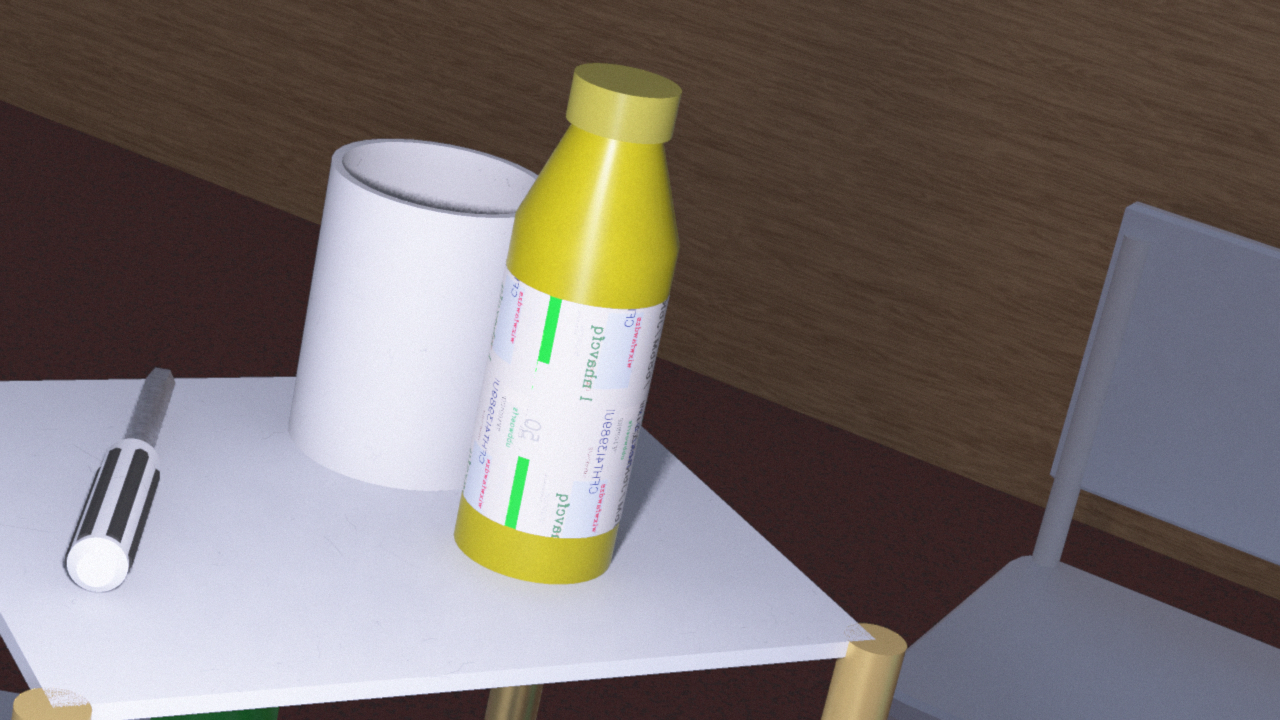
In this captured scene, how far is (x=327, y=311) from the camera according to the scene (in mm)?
747

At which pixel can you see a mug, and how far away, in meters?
(403,309), 0.734 meters

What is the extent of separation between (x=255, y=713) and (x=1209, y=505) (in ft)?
4.976

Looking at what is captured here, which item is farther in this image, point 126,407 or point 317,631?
point 126,407

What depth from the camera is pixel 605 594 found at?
716 millimetres

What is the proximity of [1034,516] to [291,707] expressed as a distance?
1429 millimetres

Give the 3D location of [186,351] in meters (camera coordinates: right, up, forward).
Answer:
(-0.695, 0.013, 3.835)

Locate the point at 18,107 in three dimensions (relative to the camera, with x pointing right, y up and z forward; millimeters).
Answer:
(-1184, 481, 4768)

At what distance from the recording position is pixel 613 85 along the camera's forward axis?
677mm

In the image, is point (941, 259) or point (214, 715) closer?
point (214, 715)

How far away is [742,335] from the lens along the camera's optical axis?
413.3 cm

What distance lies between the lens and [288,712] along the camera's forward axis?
290.7 centimetres

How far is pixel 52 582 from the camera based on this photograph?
658 millimetres

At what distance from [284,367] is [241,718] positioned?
271.9 cm

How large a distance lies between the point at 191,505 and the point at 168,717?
1.552ft

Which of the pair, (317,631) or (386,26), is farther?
(386,26)

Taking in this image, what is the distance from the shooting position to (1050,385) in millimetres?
3893

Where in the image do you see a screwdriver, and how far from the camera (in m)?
(121, 495), 0.675 m

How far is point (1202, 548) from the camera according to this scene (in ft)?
12.581
